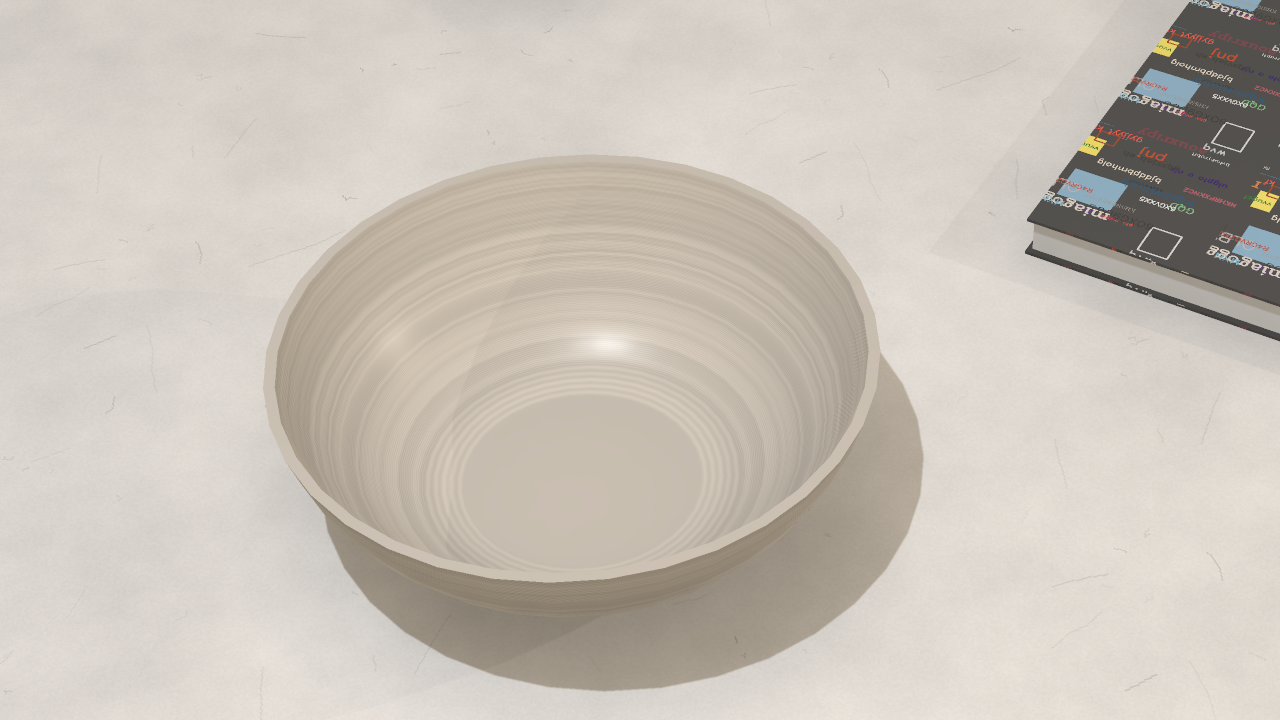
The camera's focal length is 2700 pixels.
The distance of the bowl seen at column 572, row 381 from the surface at column 352, row 286 is about 0.068 m.
In this image, the depth of the bowl seen at column 572, row 381 is roughly 0.761 m.
The distance from the camera to the surface at column 318, row 164 exceeds that to the surface at column 843, row 337 by 0.126 m.
The picture puts the surface at column 429, row 332 at a depth of 0.756 m.
The range from the camera to the surface at column 818, row 350 is 0.729 m.
